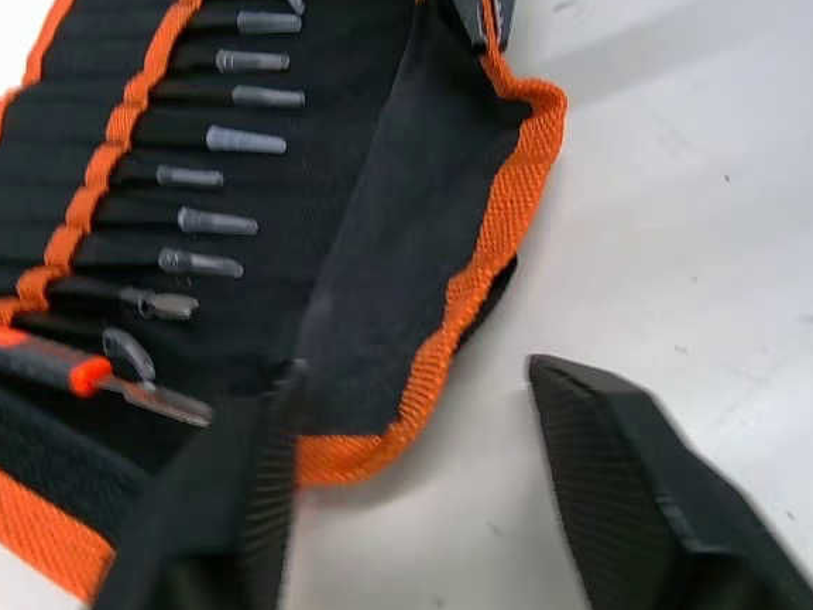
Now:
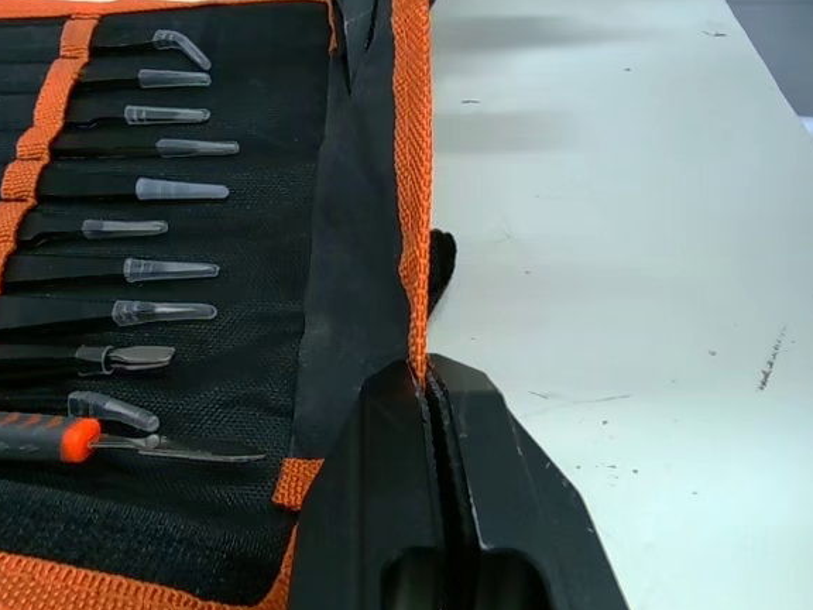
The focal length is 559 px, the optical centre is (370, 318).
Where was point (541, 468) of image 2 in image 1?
on the gripper
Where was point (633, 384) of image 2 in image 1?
out of view
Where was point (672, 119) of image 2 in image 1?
out of view
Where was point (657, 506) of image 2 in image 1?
out of view
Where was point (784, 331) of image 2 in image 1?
out of view
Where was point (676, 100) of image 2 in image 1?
out of view
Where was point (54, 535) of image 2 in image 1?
on the gripper
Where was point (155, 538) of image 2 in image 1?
on the gripper
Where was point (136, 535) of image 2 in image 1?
on the gripper
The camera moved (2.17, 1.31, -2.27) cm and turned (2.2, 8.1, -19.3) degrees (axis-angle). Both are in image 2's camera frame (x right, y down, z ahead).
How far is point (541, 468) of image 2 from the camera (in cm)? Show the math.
Same point in image 1: it moves with the camera, so can't triangulate
Depth ≈ 6.6 cm
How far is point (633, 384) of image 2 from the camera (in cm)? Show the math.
Same point in image 1: out of view, so can't triangulate
Depth ≈ 13.5 cm
